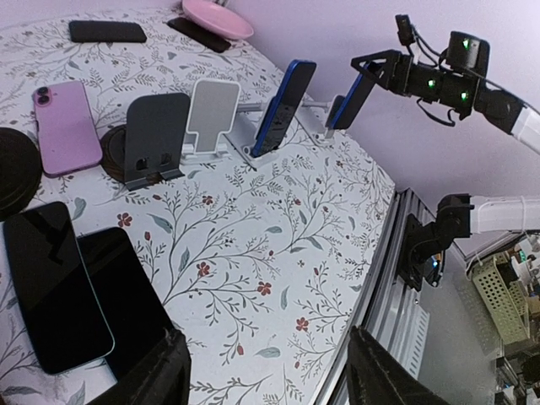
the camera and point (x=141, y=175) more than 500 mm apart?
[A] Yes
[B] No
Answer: B
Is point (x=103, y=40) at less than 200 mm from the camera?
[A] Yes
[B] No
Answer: B
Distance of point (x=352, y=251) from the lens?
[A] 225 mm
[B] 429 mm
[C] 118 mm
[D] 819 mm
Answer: B
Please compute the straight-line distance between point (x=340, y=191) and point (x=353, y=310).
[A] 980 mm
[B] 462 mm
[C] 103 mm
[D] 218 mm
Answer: D
